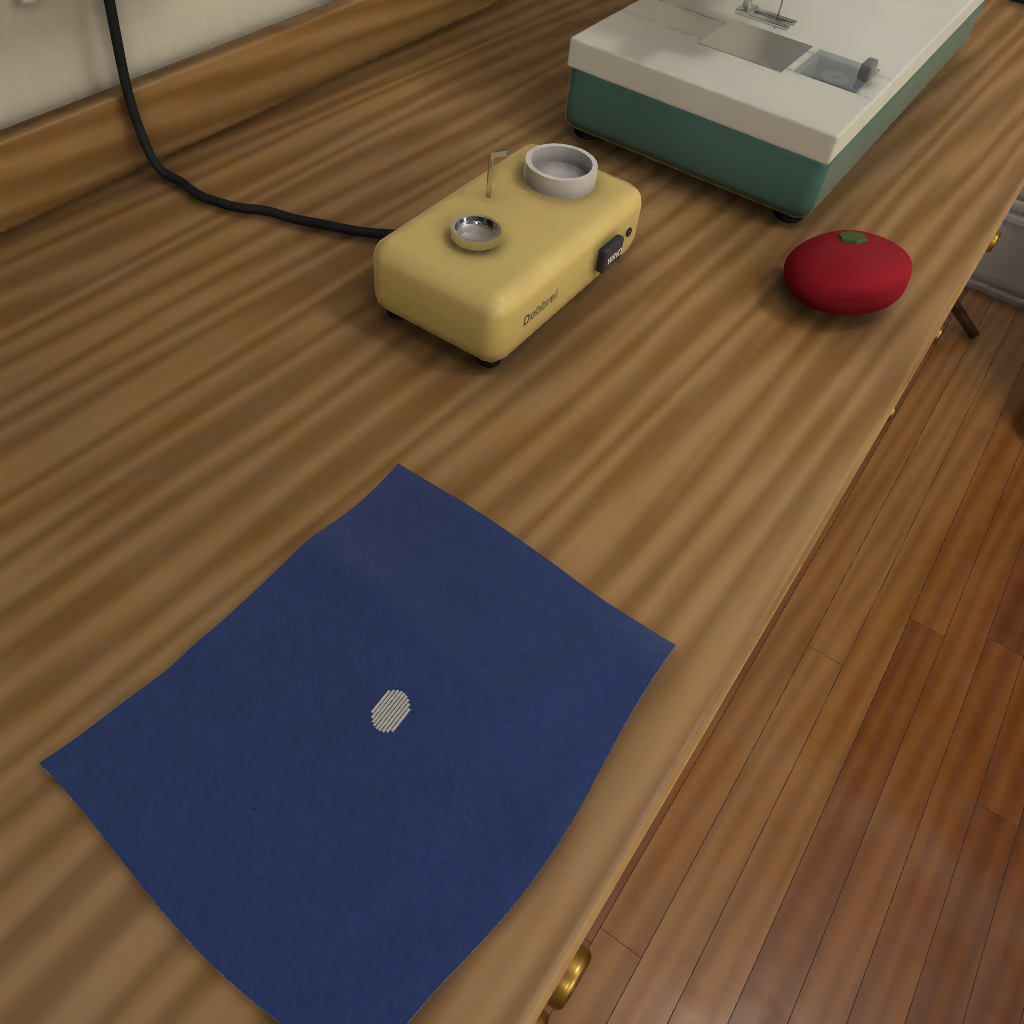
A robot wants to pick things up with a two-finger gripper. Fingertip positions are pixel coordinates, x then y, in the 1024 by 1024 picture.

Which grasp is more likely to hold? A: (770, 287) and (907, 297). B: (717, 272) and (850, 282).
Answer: A

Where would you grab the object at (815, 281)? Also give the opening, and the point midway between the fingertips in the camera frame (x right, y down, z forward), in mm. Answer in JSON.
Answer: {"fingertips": [[767, 263], [910, 313]], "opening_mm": 90, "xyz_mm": [199, -137, 524]}

